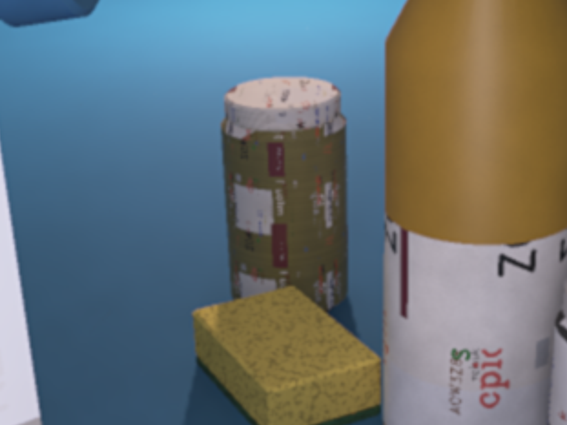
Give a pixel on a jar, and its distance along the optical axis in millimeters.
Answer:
(287, 188), 717 millimeters

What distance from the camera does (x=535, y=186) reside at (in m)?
0.477

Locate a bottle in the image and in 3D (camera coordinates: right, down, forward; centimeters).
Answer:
(480, 207), at (8.3, -0.2, 47.8)

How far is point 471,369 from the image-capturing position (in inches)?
19.97

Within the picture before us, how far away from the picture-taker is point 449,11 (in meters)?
0.463

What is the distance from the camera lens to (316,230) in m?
0.733

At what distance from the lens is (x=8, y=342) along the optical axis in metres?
0.257
